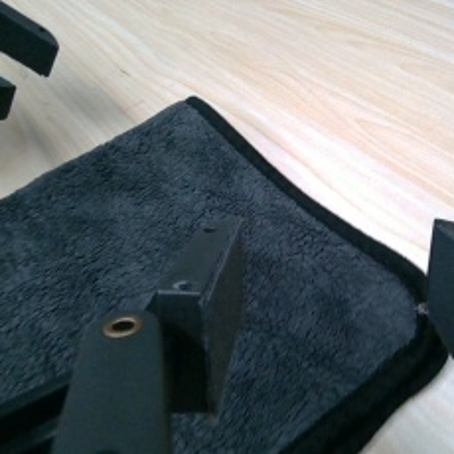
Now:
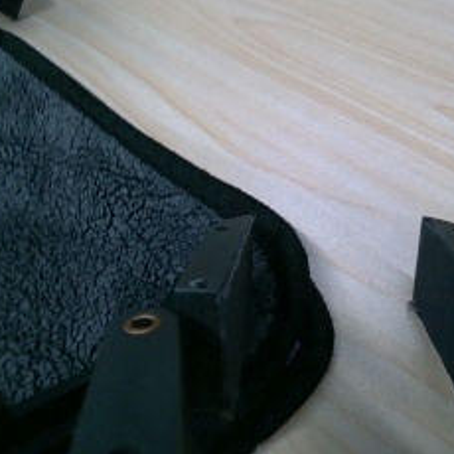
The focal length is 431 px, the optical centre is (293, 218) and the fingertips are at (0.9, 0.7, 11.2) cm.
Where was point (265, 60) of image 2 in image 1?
[383, 154]
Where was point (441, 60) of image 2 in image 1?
out of view
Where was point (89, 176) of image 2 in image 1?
[283, 226]
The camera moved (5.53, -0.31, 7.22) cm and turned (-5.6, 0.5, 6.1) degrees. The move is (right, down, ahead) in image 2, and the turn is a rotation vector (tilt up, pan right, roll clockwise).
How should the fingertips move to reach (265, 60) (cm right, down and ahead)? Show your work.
Match in image 1: (383, 154)
Lens distortion: small
Corrected for the turn = (383, 154) rotated by (5.6, -0.5, -6.1) degrees = (371, 101)
Parallax in x = 371 - 265 = 106 px
Pixels from centre = 371 - 293 = 78 px
Depth = (focal length * move right - pixels from centre * move ahead) / parallax = (431 * 5.53 - 78 * 7.22) / 106 = (2383.43 - 563.16) / 106 = 1820.27 / 106 = 17.2 cm
Right of the camera = (x - centre x) * depth / focal length = (265 - 293) * 17.2 / 431 = -1.1 cm
Down from the camera = (y - centre y) * depth / focal length = (60 - 218) * 17.2 / 431 = -6.3 cm
From the fingertips = (right, down, depth) - fingertips = (-1.1, -6.3, 17.2) - (0.9, 0.7, 11.2) = (-2.0, -7.0, 6.0) cm
If I closed now, would that point be between the fingertips? no
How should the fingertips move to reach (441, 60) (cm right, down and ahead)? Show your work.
Match in image 1: out of view, so can't triangulate
Depth ≈ 16.0 cm
Right of the camera = (x - centre x) * depth / focal length = (441 - 293) * 16.0 / 431 = 5.5 cm
Down from the camera = (y - centre y) * depth / focal length = (60 - 218) * 16.0 / 431 = -5.9 cm
From the fingertips = (right, down, depth) - fingertips = (5.5, -5.9, 16.0) - (0.9, 0.7, 11.2) = (4.6, -6.6, 4.8) cm
If I closed now, would that point be between the fingertips? no
